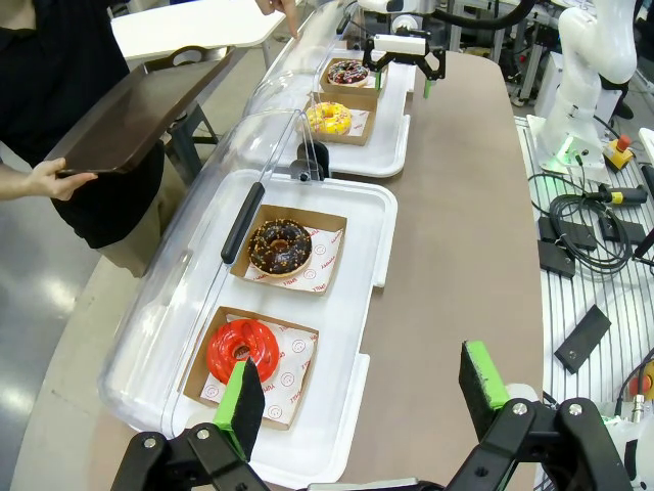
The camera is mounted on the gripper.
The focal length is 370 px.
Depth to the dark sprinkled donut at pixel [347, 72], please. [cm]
Somewhere near 76.7 cm.

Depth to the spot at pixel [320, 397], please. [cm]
Somewhere near 43.3 cm.

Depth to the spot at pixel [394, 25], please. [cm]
Somewhere near 47.2 cm.

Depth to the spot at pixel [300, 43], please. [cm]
Somewhere near 59.1 cm.

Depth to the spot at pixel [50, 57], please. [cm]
Somewhere near 41.2 cm.

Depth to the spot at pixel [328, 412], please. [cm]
Somewhere near 42.1 cm.

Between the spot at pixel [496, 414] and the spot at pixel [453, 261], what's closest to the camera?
The spot at pixel [496, 414] is closer.

